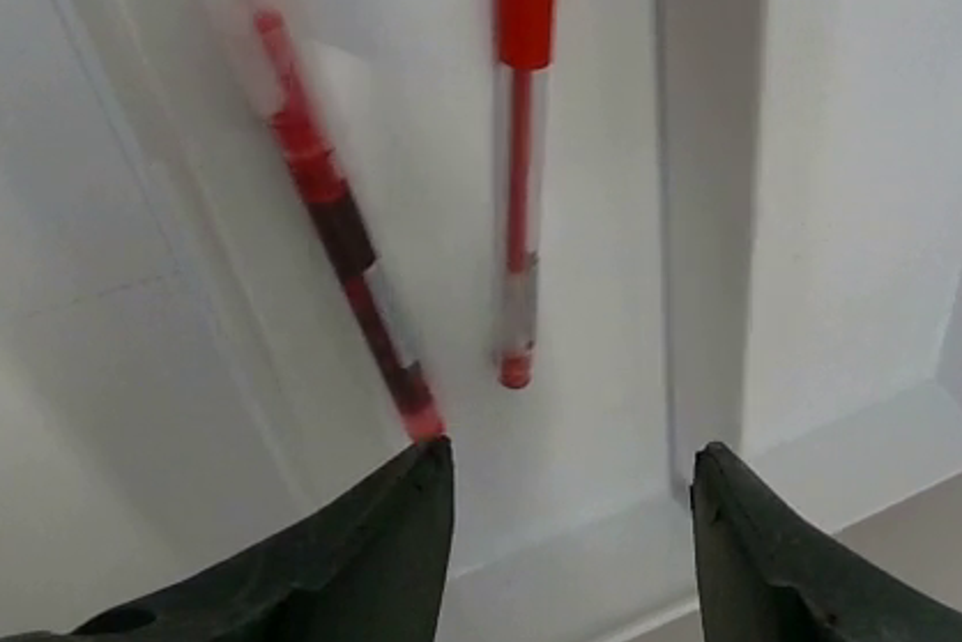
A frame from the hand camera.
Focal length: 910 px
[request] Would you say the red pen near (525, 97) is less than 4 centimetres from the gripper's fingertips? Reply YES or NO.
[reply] NO
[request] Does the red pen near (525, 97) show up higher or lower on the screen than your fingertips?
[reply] higher
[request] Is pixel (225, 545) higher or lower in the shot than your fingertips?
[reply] lower
